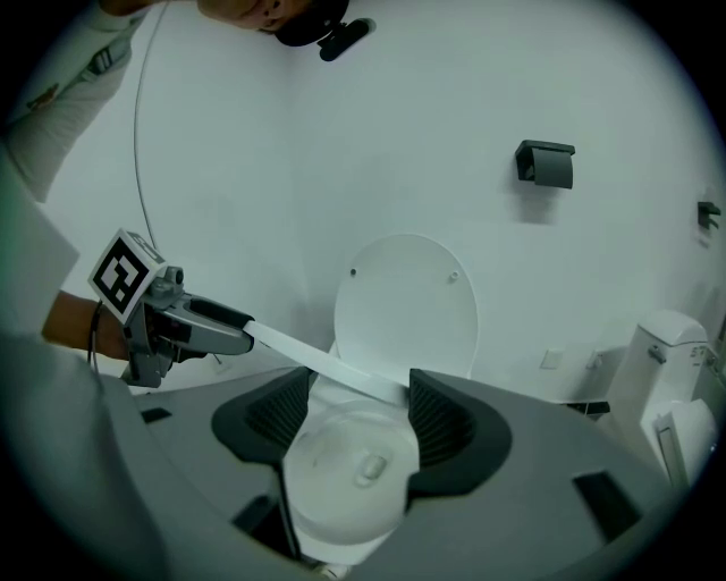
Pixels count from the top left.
What distance is pixel x=376, y=188 from the camera at (m)? Use a full sentence.
From where the picture was taken, pixel x=376, y=188 is about 0.643m away.
How much distance lies between pixel x=418, y=207 and the white strip located at x=305, y=354, point to point (m)? Use a full sentence.
As the crow flies, pixel x=418, y=207 to the white strip located at x=305, y=354 is 0.639m.
Tell me by how much pixel x=344, y=209 is farther from the camera than the white strip located at x=305, y=354. [m] Use a full sentence.
The difference in camera distance, pixel x=344, y=209 minus the white strip located at x=305, y=354, is 0.632m.
Say the depth of pixel x=405, y=345. [m] Use a full sentence.
Pixel x=405, y=345 is at a depth of 0.398m.
Tell me how far it is between pixel x=340, y=131 and pixel x=405, y=345. [m] Use a full sentence.
Pixel x=340, y=131 and pixel x=405, y=345 sit about 0.921m from each other.
What's the camera's distance to pixel x=418, y=207 (m)? Use a full sentence.
The z-distance from the camera to pixel x=418, y=207 is 0.586m.
